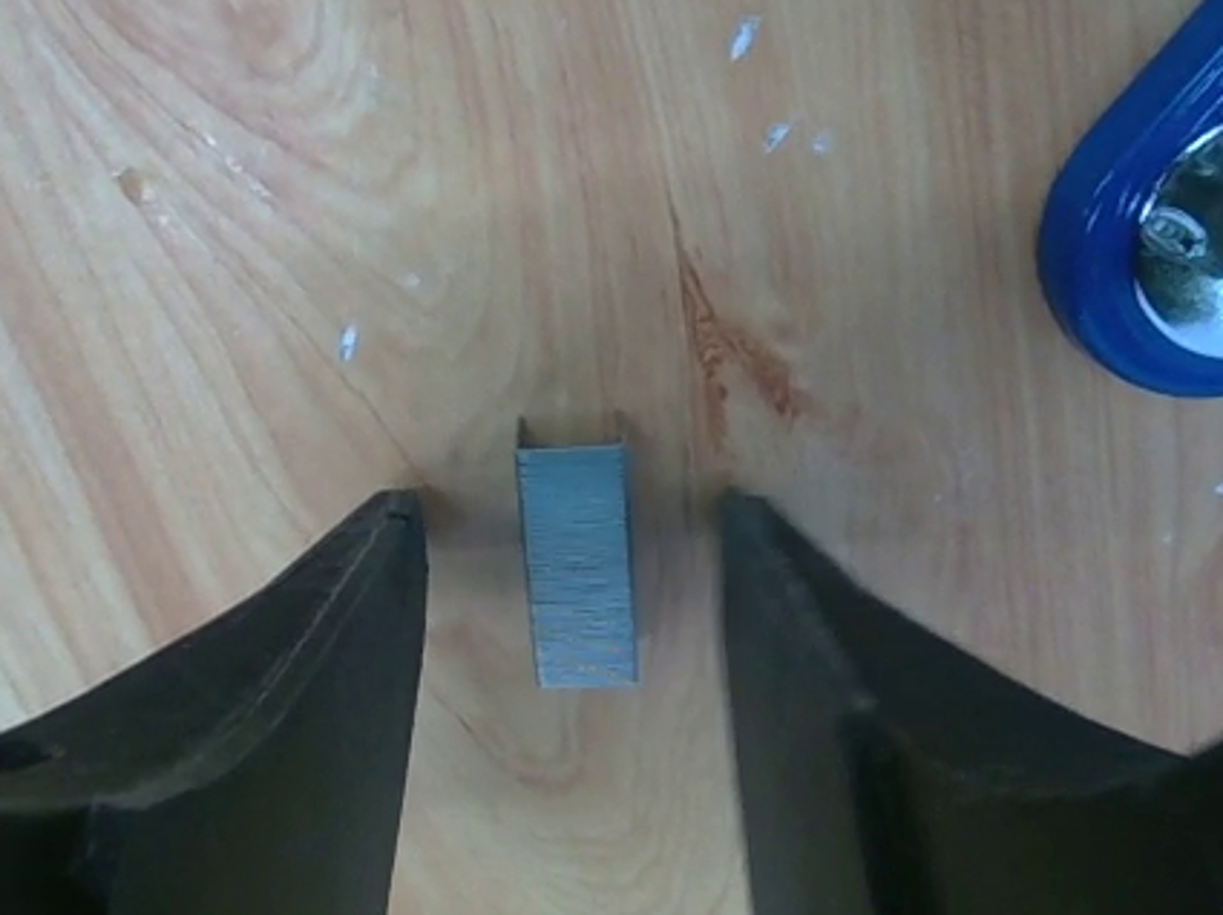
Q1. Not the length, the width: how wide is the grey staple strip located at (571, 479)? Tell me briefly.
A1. roughly 1.2 cm

